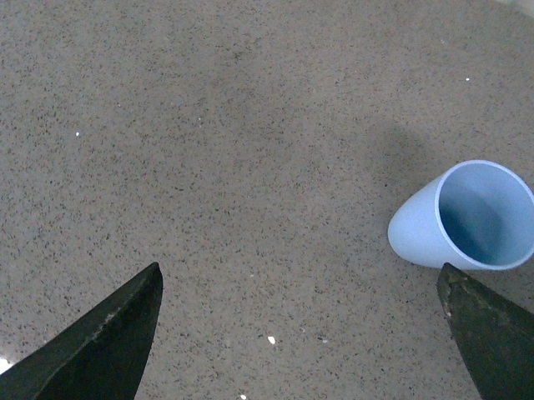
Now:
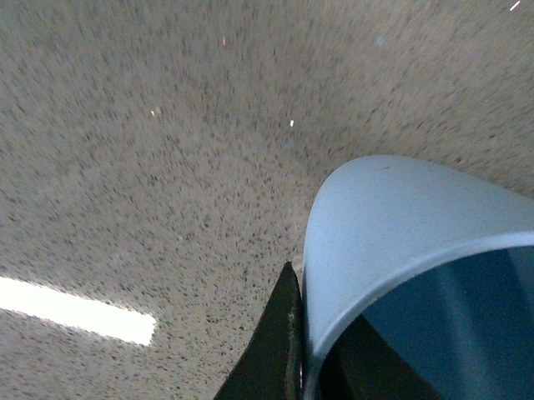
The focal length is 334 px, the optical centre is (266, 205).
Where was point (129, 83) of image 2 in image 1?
[295, 125]
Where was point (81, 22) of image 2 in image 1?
[273, 86]
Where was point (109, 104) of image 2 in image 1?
[280, 133]
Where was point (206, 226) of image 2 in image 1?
[328, 222]
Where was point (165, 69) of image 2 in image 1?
[319, 123]
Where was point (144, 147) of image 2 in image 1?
[297, 163]
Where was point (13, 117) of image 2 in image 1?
[215, 125]
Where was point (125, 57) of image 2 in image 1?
[295, 110]
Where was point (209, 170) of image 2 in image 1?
[336, 187]
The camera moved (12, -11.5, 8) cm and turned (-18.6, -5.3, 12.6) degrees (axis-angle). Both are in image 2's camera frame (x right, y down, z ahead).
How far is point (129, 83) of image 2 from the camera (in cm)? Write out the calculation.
Match in image 1: (295, 125)
Lens distortion: small
Corrected for the turn = (295, 125) rotated by (18.6, 5.3, -12.6) degrees = (299, -14)
Shift in x = 299 − 129 = 170 px
Pixels from centre = 299 − 266 = 33 px
Depth = (focal length × move right − pixels from centre × move ahead) ÷ shift = (334 × 12 − 33 × 8) ÷ 170 = (4008 − 264) ÷ 170 = 3744 ÷ 170 = 22.0 cm
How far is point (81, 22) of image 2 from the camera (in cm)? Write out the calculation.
Match in image 1: (273, 86)
Lens distortion: small
Corrected for the turn = (273, 86) rotated by (18.6, 5.3, -12.6) degrees = (263, -60)
Shift in x = 263 − 81 = 182 px
Pixels from centre = 263 − 266 = -3 px
Depth = (focal length × move right − pixels from centre × move ahead) ÷ shift = (334 × 12 − (-3) × 8) ÷ 182 = (4008 − (-24)) ÷ 182 = 4032 ÷ 182 = 22.2 cm
